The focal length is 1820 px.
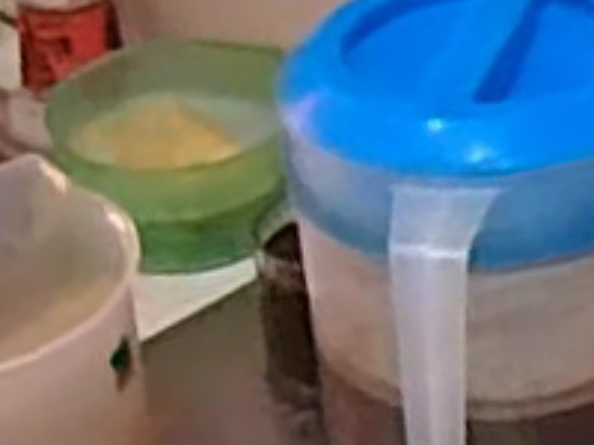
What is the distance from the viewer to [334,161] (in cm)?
67.2

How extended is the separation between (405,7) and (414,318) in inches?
5.77

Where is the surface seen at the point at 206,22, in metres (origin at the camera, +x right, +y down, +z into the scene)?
(-0.061, -0.135, 1.228)

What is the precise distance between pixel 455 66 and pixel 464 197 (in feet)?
0.27

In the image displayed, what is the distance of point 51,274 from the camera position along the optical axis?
2.617 feet

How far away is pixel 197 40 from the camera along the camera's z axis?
1.23 m

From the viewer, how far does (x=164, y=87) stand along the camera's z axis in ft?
3.90

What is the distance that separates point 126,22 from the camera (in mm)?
1258

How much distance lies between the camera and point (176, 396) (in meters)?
0.95

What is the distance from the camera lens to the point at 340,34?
0.70 metres

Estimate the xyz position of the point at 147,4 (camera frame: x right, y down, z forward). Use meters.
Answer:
(-0.104, -0.150, 1.259)

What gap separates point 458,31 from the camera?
2.344 feet

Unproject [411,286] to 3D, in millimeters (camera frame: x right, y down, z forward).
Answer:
(39, 22, 620)

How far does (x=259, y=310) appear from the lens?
3.203 feet
